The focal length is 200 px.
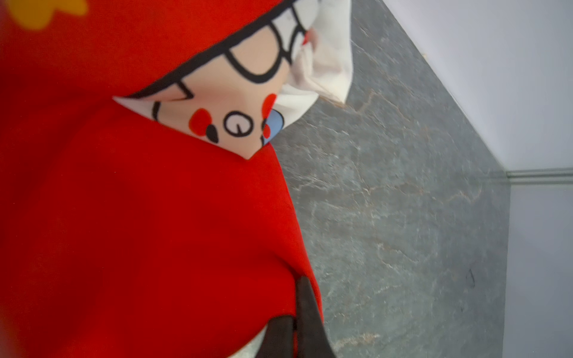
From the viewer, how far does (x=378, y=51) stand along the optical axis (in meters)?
0.28

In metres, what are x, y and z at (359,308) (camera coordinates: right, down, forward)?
(0.081, 0.144, 0.235)

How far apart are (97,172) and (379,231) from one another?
275 millimetres

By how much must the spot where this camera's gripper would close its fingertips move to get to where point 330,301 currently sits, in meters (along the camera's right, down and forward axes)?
(0.044, 0.073, 0.119)

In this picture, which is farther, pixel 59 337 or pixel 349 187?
pixel 349 187

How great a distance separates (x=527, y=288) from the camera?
19.54 inches

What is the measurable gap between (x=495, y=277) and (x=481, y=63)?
457 millimetres

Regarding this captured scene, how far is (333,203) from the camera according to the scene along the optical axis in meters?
0.22

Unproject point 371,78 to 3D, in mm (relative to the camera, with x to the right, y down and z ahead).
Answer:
(107, -121, 266)

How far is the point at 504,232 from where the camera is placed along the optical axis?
528 mm

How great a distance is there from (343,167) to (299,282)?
0.16 m

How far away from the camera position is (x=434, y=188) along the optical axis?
341 millimetres

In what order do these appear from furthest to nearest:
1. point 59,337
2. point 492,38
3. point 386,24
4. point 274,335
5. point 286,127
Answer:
point 492,38 → point 386,24 → point 286,127 → point 59,337 → point 274,335

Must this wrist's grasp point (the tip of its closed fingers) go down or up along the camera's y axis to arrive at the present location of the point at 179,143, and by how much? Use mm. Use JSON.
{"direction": "up", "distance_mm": 69}

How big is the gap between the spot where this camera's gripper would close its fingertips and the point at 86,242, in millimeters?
102

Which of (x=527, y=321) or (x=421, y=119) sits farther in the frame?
(x=527, y=321)

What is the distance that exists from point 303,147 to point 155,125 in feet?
0.42

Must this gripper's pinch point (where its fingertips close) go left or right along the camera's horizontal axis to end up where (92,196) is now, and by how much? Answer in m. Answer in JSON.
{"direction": "left", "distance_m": 0.099}

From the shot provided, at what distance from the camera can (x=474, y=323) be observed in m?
0.40

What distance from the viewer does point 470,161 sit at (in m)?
0.43

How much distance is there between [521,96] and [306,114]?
18.72 inches

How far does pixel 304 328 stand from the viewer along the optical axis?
67mm

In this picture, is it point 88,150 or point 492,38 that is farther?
point 492,38

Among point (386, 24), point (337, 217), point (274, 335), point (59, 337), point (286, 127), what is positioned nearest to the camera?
point (274, 335)

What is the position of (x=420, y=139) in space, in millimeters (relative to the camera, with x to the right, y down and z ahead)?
(211, -56, 325)

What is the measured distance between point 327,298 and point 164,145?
20.1cm

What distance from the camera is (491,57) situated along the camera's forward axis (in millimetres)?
344
